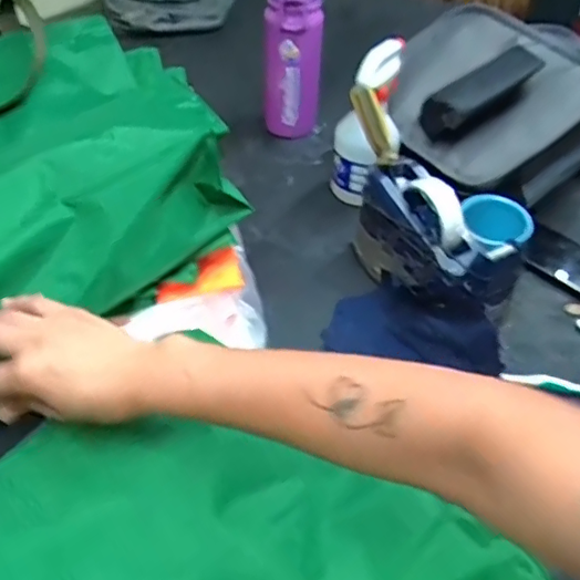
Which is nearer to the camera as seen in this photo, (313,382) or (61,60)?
(313,382)

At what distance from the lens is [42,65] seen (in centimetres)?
69.8

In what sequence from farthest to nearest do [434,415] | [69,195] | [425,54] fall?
[425,54] → [69,195] → [434,415]

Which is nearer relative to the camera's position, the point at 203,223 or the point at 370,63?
the point at 203,223

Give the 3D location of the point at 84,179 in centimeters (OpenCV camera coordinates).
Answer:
(-18.4, -9.9, 55.4)

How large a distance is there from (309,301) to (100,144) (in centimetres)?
26.0

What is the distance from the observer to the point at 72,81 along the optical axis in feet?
2.37

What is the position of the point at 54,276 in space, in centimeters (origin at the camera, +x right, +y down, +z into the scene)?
(-20.5, -1.2, 53.6)

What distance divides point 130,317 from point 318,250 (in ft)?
0.78

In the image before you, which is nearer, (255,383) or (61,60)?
(255,383)

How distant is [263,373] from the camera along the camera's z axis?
1.224 feet

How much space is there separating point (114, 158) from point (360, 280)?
0.966ft

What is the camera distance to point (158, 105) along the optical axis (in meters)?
0.62

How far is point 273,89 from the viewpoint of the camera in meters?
0.86

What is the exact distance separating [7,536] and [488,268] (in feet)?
1.44

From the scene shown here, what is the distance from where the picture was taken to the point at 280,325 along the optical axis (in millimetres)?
630

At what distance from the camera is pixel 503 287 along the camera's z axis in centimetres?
55.6

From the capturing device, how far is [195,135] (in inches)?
22.00

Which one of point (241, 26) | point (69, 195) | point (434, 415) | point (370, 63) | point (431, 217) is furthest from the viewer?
point (241, 26)

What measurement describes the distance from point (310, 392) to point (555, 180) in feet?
1.97

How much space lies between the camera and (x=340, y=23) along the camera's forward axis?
1.14 metres

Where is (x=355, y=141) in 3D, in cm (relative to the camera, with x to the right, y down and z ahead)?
(8.0, -18.0, 74.5)

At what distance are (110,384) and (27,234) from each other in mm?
225
